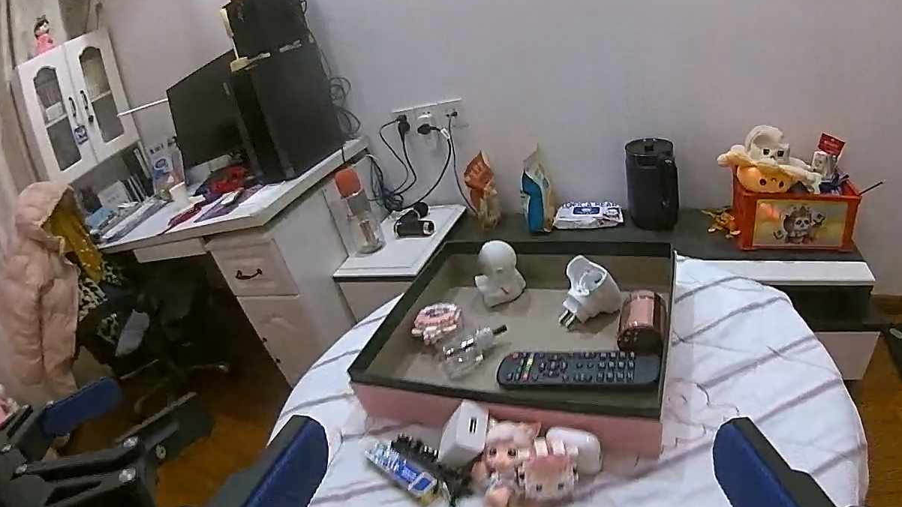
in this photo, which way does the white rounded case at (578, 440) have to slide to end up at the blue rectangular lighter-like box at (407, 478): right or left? left
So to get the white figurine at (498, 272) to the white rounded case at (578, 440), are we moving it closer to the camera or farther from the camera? closer
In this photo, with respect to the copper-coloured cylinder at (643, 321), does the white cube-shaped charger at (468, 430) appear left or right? left
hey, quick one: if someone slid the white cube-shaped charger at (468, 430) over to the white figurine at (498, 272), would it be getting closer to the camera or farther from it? farther
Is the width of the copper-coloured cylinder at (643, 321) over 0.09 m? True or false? False.
